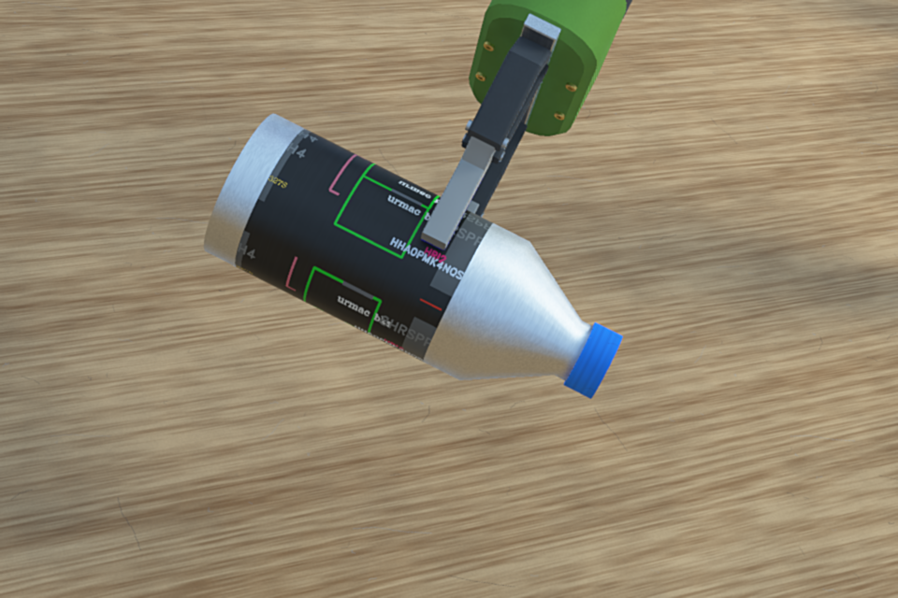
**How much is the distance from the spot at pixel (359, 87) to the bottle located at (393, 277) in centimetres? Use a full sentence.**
The distance separating the spot at pixel (359, 87) and the bottle located at (393, 277) is roughly 46cm.

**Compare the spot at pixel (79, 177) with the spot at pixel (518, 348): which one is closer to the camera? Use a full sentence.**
The nearer to the camera, of the spot at pixel (79, 177) and the spot at pixel (518, 348), is the spot at pixel (518, 348).

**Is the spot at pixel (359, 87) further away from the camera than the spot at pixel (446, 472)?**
Yes.

